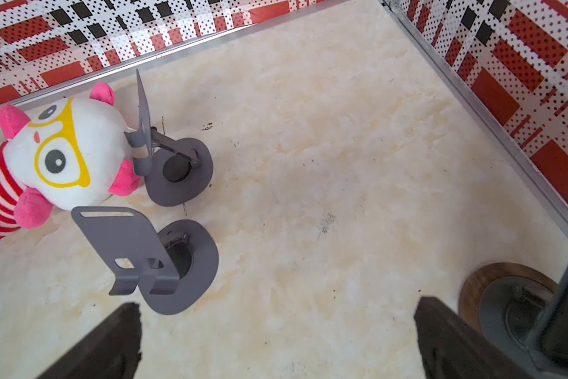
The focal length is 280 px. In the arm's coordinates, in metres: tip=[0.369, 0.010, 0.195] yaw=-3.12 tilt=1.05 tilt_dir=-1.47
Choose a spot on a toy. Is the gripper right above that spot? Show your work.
Toy: at (43, 159)
Where the gripper would land: (305, 344)
Gap right in the picture: about -0.244 m
Gap up in the picture: about 0.147 m
Picture right, in the arm's axes = (cos(yaw), sin(yaw)) = (cos(-3.12), sin(-3.12)) = (-1.000, -0.022)
Picture up, in the arm's axes = (-sin(yaw), cos(yaw)) = (0.022, -1.000)
Move = gap right * picture right + gap up * picture up = -0.244 * (-1.000, -0.022) + 0.147 * (0.022, -1.000) = (0.247, -0.142) m
Goal = tip + move = (0.369, 0.010) + (0.247, -0.142) = (0.616, -0.132) m
Distance to move = sqrt(0.247^2 + (-0.142)^2) = 0.285 m
Lined up (within 0.02 m)? 0.285 >= 0.02, so no
